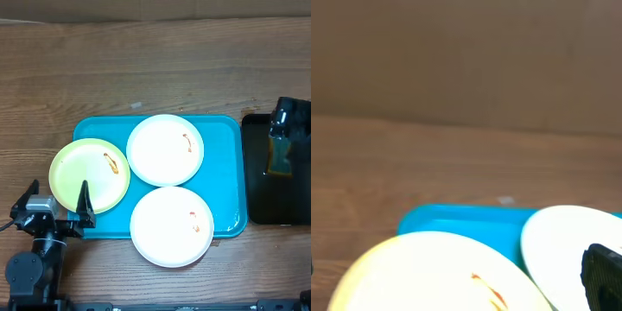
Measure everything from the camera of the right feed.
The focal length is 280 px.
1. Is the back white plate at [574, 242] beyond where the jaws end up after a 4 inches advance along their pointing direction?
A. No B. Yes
B
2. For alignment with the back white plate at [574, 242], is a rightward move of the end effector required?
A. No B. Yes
B
